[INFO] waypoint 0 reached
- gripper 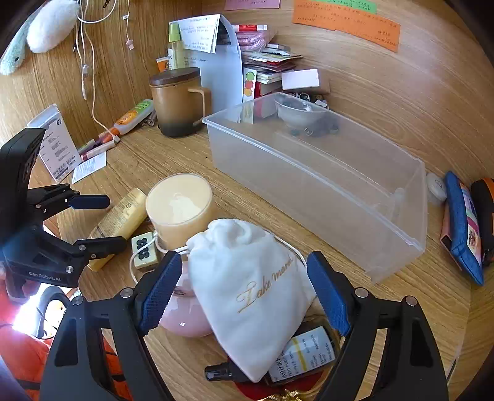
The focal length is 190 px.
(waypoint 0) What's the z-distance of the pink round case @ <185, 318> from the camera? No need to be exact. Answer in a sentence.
The range from the camera to the pink round case @ <185, 318> is 4 inches.
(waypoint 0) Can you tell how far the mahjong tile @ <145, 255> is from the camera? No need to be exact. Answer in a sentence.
The z-distance from the camera to the mahjong tile @ <145, 255> is 6 inches.
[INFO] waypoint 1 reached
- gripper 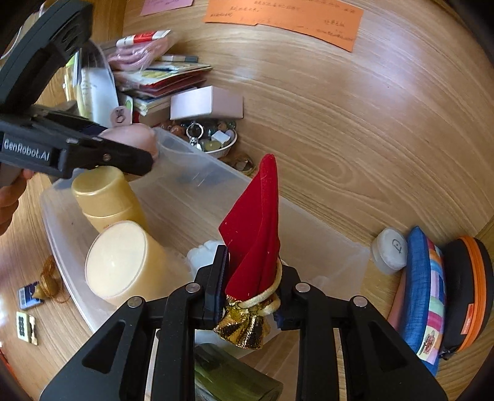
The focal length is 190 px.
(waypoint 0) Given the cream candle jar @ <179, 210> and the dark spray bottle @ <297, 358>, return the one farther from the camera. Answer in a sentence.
Seen from the camera, of the cream candle jar @ <179, 210> and the dark spray bottle @ <297, 358> the further one is the cream candle jar.
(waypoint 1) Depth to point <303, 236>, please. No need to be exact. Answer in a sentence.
The estimated depth of point <303, 236> from the camera is 6 inches.
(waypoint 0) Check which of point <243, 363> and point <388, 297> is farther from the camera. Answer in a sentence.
Of point <243, 363> and point <388, 297>, the one farther from the camera is point <388, 297>.
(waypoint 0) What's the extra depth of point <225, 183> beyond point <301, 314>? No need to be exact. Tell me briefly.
Relative to point <301, 314>, point <225, 183> is further back by 5 inches.
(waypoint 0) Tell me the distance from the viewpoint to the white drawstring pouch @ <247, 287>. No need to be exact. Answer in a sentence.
The distance between the lens and the white drawstring pouch @ <247, 287> is 4 inches.
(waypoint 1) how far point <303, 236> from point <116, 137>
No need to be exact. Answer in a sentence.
The actual distance between point <303, 236> and point <116, 137> is close to 7 inches.
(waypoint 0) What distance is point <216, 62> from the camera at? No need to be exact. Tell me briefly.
Point <216, 62> appears at a camera distance of 11 inches.
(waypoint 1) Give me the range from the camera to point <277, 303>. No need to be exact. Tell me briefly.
Point <277, 303> appears at a camera distance of 3 inches.
